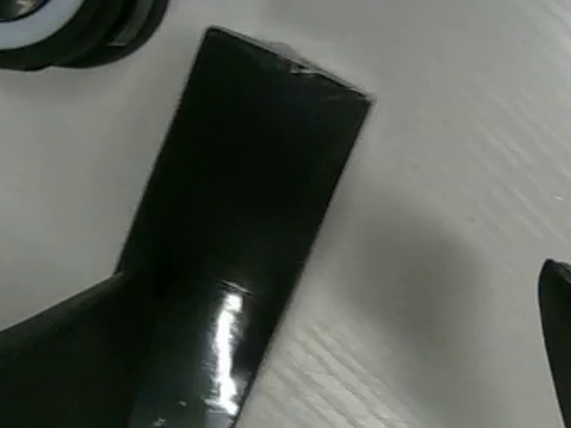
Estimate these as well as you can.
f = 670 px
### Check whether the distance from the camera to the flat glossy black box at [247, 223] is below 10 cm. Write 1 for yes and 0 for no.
0

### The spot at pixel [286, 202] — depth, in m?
about 0.16 m

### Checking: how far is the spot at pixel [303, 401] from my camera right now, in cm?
about 20 cm

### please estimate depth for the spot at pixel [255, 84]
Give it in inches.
about 6 in

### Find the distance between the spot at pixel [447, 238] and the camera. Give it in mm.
about 186 mm

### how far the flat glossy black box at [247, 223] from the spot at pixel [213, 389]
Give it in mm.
about 42 mm

